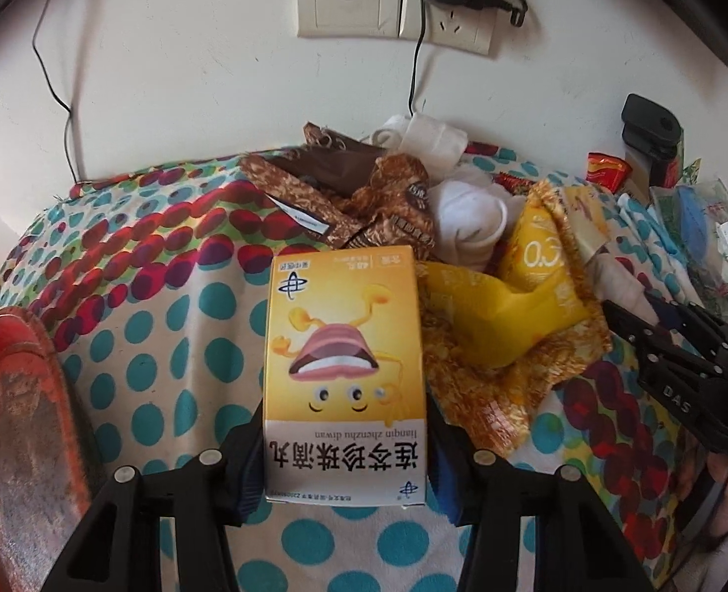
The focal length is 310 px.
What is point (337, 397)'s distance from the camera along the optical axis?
8.6cm

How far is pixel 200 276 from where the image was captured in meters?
0.168

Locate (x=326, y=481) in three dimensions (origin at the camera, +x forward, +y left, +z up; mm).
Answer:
(77, 11, -54)

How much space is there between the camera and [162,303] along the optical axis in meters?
0.168

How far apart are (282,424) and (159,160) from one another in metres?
0.324

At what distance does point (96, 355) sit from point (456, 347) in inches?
8.79

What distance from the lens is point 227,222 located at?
0.196 m

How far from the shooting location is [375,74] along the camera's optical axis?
0.224 meters

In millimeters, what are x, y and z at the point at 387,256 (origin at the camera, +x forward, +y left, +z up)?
(101, -8, 13)

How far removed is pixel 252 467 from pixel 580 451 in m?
0.179

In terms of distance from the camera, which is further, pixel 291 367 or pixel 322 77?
pixel 322 77

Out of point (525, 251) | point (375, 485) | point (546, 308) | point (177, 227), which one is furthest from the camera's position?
point (177, 227)

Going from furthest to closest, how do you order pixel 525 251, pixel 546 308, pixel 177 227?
pixel 177 227
pixel 525 251
pixel 546 308

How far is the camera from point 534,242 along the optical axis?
0.431 feet

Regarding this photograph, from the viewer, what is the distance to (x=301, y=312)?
0.314ft

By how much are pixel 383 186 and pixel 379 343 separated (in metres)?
0.092

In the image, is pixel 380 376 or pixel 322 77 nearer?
pixel 380 376

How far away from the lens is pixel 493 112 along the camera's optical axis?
10.18 inches

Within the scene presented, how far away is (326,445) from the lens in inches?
3.18

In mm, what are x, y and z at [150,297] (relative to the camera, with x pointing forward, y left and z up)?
(170, 144, 1)

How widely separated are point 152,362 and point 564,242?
24.4 cm

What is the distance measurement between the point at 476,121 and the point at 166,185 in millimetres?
321

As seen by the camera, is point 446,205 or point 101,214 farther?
point 101,214
